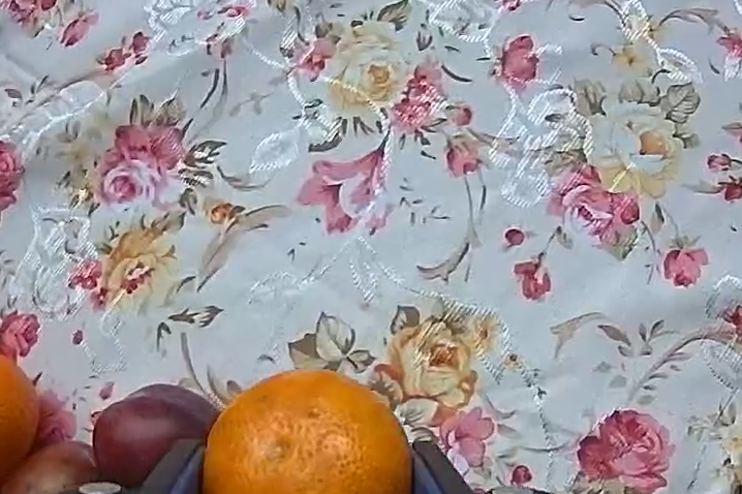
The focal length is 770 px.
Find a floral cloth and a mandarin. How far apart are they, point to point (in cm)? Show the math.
Floral cloth: pixel (499, 107), depth ≈ 21.6 cm
Mandarin: pixel (306, 489), depth ≈ 10.9 cm
Difference in the image plane ≈ 9.6 cm
Depth difference = 21.6 − 10.9 = 10.7 cm
Total distance = √(difference in the image plane² + depth difference²) = √(9.6² + 10.7²) = 14.4 cm
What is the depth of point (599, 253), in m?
0.202
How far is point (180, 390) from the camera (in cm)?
18.9
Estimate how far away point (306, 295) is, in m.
0.211
